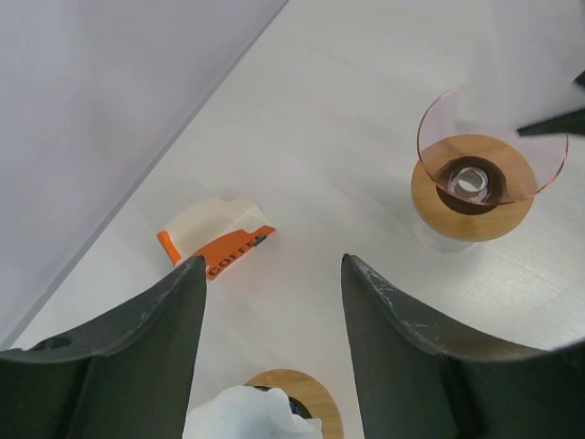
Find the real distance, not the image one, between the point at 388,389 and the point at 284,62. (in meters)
0.714 meters
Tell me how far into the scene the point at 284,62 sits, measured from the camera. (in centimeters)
73.0 centimeters
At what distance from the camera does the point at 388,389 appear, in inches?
3.6 inches
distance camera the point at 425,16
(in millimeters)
688 millimeters
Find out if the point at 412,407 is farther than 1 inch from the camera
yep
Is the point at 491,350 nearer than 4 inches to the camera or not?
yep
